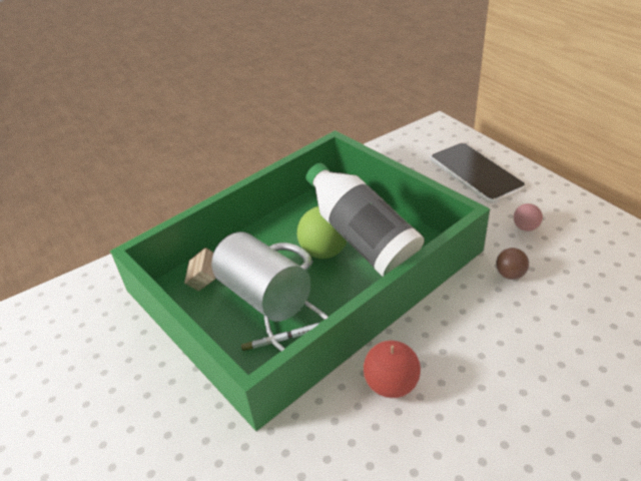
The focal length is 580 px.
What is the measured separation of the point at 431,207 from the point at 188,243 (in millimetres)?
349

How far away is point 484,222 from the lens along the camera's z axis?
768mm

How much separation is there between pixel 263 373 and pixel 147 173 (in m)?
1.858

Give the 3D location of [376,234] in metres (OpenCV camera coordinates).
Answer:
(0.066, -0.007, 0.691)

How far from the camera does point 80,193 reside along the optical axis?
2.222 meters

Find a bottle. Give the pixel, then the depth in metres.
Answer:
[364, 218], 0.701 metres

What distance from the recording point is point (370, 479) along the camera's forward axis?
0.575 meters

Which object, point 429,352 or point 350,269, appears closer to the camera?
point 429,352

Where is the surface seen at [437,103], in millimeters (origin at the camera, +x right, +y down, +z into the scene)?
(513, -601, 2546)

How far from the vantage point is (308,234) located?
77.4 centimetres

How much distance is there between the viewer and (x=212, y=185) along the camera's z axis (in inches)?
86.54

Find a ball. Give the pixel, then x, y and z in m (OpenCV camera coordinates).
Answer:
[528, 216], at (0.290, -0.033, 0.807)

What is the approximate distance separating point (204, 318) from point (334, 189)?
23.5 centimetres

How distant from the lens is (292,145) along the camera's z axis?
2371mm

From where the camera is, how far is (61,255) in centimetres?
195.7

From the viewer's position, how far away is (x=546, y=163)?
1.091 metres

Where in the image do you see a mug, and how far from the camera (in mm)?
(263, 275), 680 mm

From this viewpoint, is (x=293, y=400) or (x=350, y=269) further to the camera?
(x=350, y=269)

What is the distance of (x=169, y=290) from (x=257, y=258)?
16.4 centimetres

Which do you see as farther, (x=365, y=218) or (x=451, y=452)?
(x=365, y=218)
